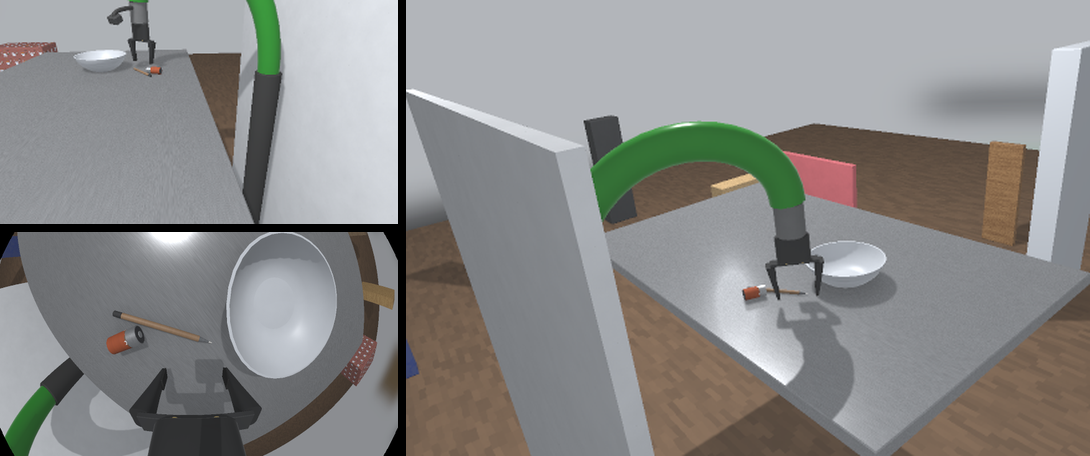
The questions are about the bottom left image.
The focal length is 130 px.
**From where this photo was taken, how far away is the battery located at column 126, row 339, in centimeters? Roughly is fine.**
around 15 centimeters

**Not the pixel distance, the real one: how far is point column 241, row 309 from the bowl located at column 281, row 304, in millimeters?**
around 69 millimeters

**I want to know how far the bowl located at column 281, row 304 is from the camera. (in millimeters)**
around 167 millimeters

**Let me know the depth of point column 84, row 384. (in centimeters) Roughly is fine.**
around 41 centimeters

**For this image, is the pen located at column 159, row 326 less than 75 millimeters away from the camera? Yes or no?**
no

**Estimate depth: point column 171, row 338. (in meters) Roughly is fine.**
around 0.18 meters

